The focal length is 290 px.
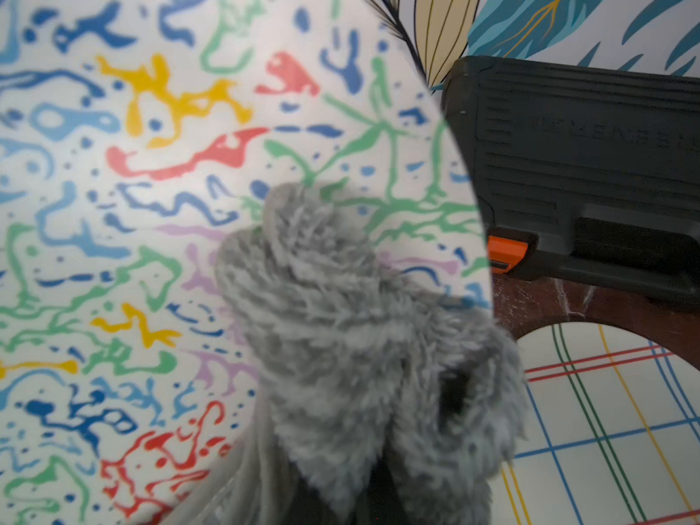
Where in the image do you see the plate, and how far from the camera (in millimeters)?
(87, 204), 80 millimeters

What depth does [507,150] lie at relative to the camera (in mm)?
327

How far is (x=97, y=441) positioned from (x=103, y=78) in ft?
0.361

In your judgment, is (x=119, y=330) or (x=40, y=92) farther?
(x=119, y=330)

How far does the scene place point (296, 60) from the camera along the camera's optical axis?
0.073 m

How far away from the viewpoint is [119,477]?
0.106 meters

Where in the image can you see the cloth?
(337, 319)

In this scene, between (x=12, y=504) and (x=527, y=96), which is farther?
(x=527, y=96)

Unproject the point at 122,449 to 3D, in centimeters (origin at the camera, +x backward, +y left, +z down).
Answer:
(-10.4, 8.2, 6.2)

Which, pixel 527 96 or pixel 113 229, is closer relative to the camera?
pixel 113 229

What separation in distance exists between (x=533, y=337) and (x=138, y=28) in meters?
0.359

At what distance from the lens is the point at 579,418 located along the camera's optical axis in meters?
0.284

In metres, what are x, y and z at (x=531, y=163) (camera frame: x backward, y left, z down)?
(-0.319, -0.193, -0.099)

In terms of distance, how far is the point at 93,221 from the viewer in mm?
82

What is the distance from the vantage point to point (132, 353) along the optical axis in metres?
0.096

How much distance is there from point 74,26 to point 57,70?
0.035ft

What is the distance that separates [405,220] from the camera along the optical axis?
86 millimetres

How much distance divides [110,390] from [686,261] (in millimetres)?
449

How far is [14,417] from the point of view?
3.81 inches
